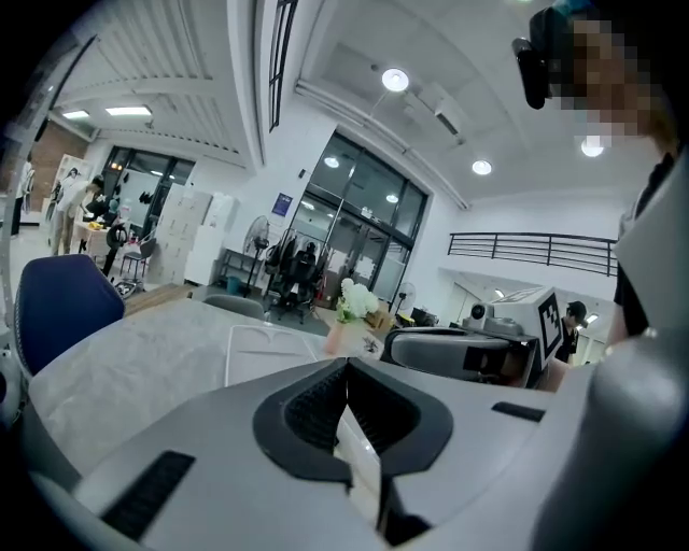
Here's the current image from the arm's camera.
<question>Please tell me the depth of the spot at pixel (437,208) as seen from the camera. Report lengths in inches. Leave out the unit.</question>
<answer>182.5</answer>
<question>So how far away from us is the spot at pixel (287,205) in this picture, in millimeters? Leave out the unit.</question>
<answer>3222</answer>
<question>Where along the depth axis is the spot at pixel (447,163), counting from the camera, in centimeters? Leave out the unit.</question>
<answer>376.5</answer>
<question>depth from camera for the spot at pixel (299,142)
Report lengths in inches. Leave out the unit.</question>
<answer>120.5</answer>
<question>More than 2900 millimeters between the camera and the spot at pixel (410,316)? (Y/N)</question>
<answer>Y</answer>
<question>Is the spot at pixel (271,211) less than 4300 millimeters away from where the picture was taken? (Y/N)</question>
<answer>Y</answer>
